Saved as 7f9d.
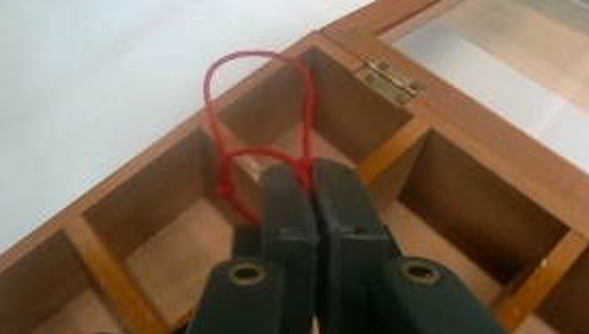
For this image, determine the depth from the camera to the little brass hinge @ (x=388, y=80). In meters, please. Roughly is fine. 0.19
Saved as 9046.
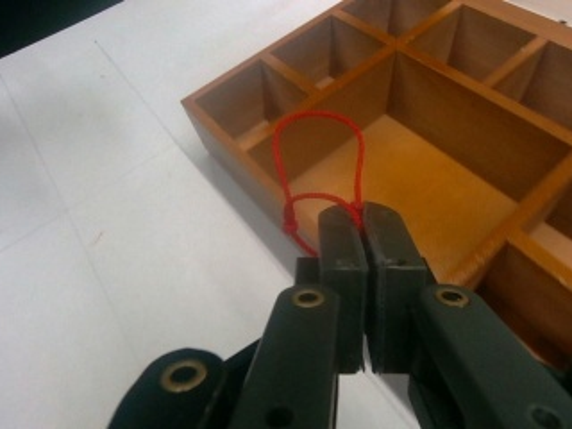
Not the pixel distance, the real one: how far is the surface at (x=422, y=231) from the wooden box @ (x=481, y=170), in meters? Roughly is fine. 0.06
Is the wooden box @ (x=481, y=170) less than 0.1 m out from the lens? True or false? false
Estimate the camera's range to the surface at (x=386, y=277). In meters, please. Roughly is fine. 0.07
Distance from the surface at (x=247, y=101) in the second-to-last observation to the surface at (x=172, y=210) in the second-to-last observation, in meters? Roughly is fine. 0.06
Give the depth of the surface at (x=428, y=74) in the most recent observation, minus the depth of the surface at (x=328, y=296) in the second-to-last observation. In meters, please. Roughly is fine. 0.15
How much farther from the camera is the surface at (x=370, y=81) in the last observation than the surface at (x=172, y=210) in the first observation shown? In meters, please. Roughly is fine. 0.03
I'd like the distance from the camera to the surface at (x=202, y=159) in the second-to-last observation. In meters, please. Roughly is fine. 0.20
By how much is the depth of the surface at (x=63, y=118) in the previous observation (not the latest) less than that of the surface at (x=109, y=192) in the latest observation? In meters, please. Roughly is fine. 0.04
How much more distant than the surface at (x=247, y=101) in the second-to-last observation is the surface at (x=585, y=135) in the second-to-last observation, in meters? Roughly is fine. 0.05
